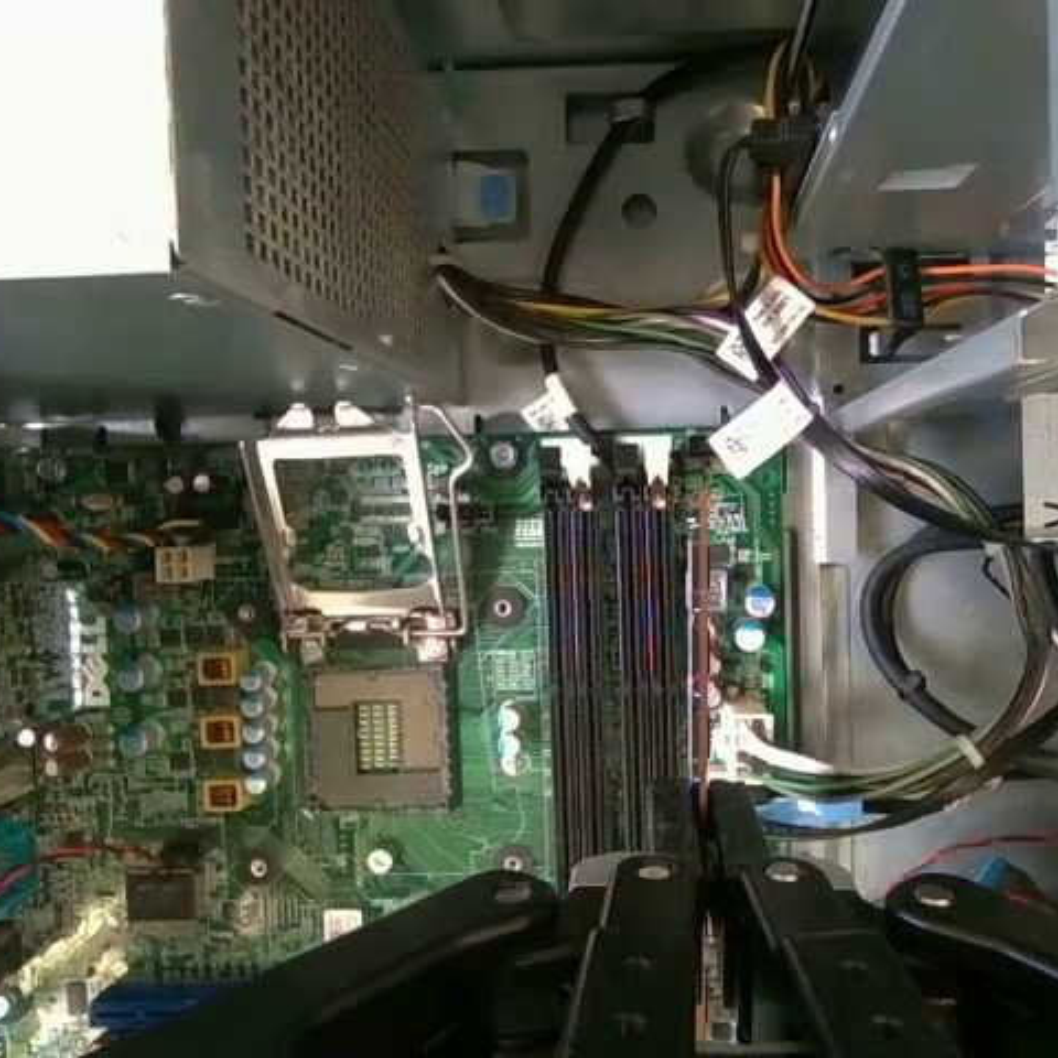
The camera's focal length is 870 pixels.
will need to grip the square silver processor socket at (x=375, y=739), how wide is it
(in inches) Answer: 1.6
I want to know how far the square silver processor socket at (x=375, y=739) is from the camera. (in inches) Answer: 9.9
